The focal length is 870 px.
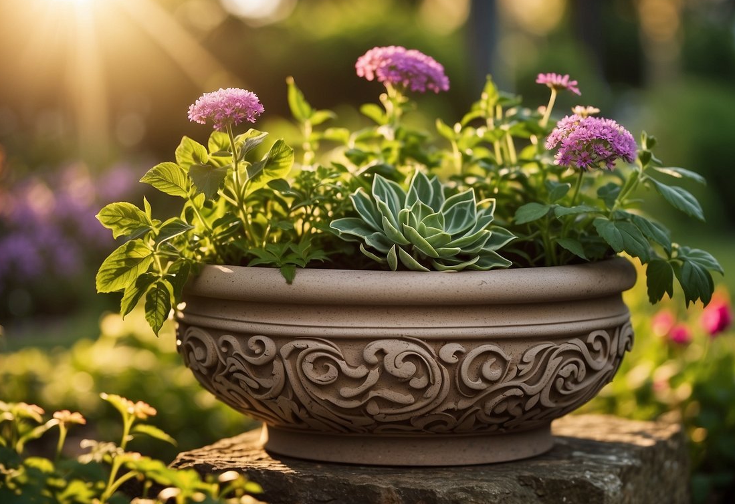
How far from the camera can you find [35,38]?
10.5m

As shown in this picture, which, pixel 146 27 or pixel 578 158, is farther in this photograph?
pixel 146 27

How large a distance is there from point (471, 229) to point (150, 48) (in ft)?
31.3

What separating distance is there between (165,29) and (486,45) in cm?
488

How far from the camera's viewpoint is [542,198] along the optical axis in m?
2.18

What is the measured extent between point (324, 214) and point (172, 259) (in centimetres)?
37

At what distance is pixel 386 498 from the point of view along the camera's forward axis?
1.88 meters

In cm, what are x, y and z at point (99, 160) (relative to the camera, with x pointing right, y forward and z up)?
(-247, 810, 84)

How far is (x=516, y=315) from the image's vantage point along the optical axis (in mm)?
1890

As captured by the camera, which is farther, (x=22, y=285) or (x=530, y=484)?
(x=22, y=285)

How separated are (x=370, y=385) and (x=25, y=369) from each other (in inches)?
82.8

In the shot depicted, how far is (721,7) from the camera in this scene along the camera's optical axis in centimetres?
3475

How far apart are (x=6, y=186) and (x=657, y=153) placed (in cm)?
818

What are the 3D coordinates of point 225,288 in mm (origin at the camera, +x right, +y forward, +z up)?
(-313, 1921, -80)

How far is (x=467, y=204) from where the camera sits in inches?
79.2

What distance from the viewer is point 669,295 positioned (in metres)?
1.96

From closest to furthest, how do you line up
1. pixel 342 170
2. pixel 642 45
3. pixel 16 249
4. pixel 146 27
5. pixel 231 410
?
pixel 342 170, pixel 231 410, pixel 16 249, pixel 146 27, pixel 642 45

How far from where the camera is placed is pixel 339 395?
188 centimetres

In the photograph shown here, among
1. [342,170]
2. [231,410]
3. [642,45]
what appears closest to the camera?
[342,170]

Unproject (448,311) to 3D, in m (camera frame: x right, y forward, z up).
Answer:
(0.17, 1.85, -0.13)

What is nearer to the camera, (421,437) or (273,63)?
(421,437)

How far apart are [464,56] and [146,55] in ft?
13.1

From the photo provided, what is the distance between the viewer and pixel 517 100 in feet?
7.71
